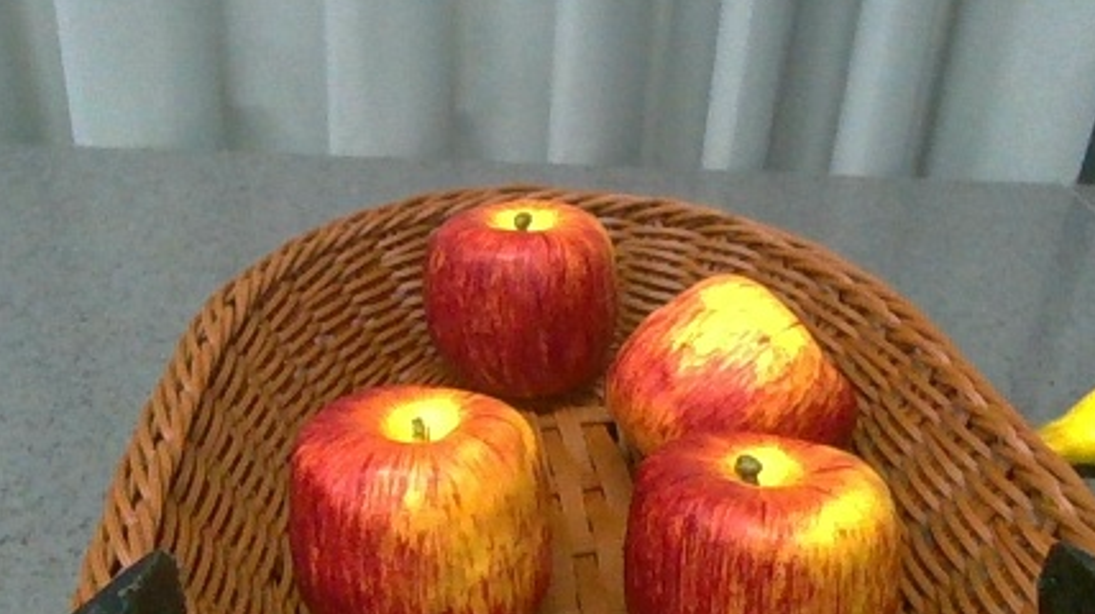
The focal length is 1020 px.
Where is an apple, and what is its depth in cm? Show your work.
Pixel: (761, 535)
Edge pixels: (624, 554), (897, 599)
Size in the image = √((897 − 624)² + (599 − 554)²) = 277 px
True size ≈ 6.4 cm
Distance = focal length × true size ÷ size in the image = 1020 × 6.4 ÷ 277 = 23.6 cm
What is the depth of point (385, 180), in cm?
62.6
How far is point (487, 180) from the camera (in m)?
0.641
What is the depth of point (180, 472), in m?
0.263
